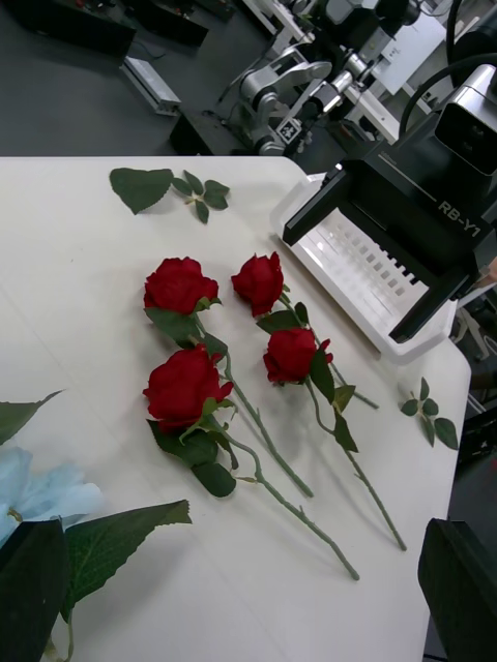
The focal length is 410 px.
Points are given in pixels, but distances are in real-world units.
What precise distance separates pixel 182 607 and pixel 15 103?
211.3cm

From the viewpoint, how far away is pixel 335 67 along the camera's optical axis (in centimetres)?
194.9

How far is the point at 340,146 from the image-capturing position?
4.222 m

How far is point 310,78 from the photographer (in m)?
1.976

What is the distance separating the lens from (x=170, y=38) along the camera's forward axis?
128.15 inches

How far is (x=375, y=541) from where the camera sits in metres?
0.478

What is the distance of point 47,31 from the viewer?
2.149m

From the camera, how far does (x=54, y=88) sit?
6.523 feet

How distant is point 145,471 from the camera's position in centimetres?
36.1

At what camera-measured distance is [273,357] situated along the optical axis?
0.498 metres

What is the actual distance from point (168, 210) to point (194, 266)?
0.629 ft

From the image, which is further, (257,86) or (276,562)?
(257,86)

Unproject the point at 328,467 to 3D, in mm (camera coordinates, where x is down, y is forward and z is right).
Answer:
(169, 504, 103)

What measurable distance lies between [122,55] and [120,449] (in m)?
2.942

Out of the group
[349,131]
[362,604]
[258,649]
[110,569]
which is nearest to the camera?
[110,569]

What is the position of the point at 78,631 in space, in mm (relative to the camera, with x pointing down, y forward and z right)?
(202, 270, -113)

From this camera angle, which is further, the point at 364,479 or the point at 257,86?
the point at 257,86

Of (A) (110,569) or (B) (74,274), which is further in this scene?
(B) (74,274)

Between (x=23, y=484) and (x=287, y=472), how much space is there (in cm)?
28.8

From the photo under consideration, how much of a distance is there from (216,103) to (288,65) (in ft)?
4.178

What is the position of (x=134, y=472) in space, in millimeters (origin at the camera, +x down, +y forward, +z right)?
(124, 354, -98)

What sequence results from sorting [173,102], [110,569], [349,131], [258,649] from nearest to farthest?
[110,569]
[258,649]
[173,102]
[349,131]

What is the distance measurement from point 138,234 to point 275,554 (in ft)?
1.360
